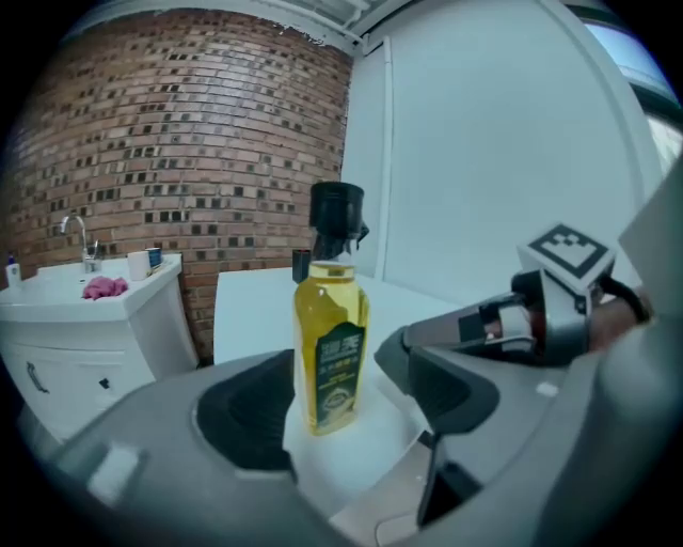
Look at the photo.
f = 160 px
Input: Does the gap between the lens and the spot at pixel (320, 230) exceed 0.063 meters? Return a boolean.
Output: True
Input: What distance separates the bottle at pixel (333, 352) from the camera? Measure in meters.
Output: The camera is 0.089 meters from the bottle at pixel (333, 352).
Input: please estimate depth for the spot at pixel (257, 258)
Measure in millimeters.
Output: That's 740 millimeters.
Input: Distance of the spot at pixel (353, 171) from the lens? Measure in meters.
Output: 0.804 meters from the camera.
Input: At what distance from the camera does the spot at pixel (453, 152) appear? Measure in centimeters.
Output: Looks like 42.0 centimeters.
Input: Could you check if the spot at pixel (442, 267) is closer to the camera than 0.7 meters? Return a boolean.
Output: True
